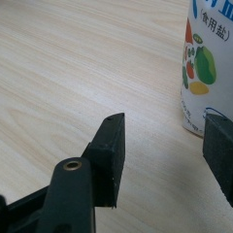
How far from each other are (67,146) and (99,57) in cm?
10.1

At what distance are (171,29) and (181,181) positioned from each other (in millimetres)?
173

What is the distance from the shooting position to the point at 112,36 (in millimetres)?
237

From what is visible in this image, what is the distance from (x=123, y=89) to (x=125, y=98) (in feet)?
0.03

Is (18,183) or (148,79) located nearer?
(18,183)

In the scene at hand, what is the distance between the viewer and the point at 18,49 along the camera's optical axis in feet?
0.79

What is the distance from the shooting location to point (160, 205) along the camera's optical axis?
13.2 cm

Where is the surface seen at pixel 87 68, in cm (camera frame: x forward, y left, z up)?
(21.2, 2.7, 4.7)

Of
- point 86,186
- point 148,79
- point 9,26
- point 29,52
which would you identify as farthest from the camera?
point 9,26

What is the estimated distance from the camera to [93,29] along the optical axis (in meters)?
0.25

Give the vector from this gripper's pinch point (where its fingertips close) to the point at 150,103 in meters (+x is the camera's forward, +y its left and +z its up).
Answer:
(0.069, -0.005, 0.018)

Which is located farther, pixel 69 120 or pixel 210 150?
pixel 69 120

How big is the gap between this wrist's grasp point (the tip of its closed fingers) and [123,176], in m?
0.05

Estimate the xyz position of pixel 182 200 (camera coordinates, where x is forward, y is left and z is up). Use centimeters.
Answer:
(13.2, -4.3, -5.4)

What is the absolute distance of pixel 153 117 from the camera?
17.1cm

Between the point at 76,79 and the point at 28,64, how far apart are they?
0.06 metres

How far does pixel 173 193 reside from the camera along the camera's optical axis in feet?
0.44

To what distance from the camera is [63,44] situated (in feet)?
0.78

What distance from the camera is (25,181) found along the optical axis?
0.505 ft

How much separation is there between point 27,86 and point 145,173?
0.13 meters

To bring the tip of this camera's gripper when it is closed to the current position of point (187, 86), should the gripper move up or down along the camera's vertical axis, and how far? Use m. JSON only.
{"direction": "up", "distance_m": 0.025}

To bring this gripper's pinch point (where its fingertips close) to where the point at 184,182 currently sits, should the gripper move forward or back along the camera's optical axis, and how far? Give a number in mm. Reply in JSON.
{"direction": "forward", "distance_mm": 28}

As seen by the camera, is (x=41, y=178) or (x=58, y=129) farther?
(x=58, y=129)

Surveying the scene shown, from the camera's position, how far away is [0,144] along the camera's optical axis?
173 millimetres

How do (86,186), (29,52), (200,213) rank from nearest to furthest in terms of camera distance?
(86,186) → (200,213) → (29,52)

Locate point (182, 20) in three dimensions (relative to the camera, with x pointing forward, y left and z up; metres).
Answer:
(0.242, -0.078, 0.114)
